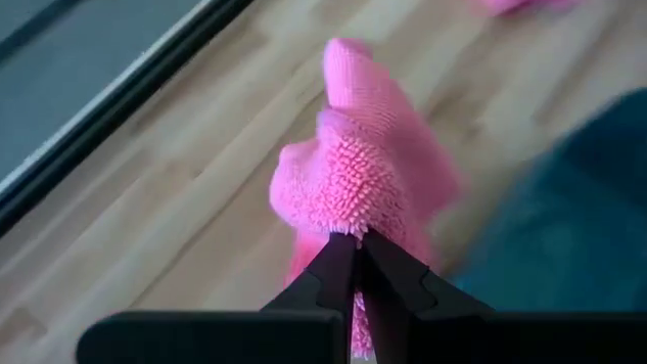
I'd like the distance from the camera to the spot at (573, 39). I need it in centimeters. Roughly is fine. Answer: 37 cm.
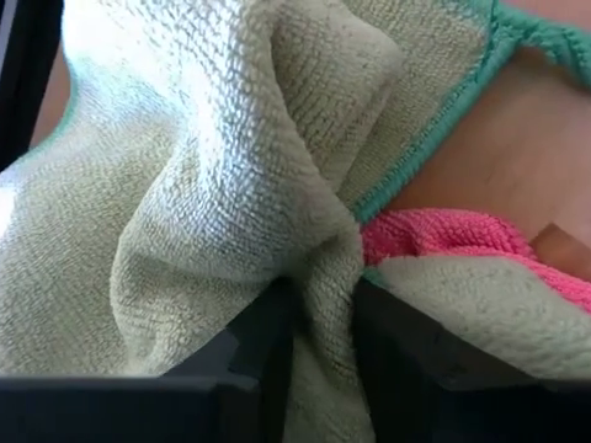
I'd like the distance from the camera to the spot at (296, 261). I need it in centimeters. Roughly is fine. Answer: 9 cm.
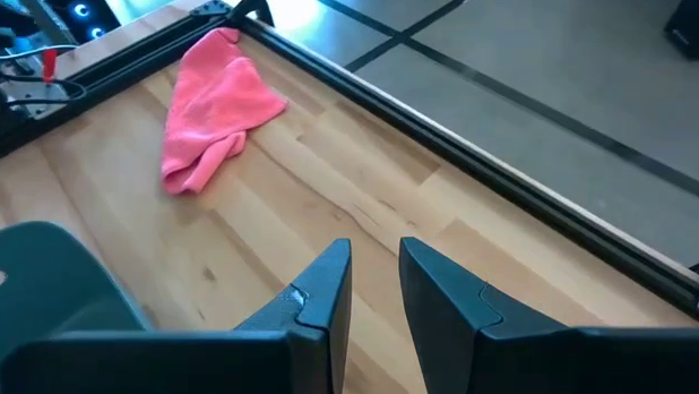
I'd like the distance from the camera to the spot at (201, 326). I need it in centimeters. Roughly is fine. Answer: 35 cm.
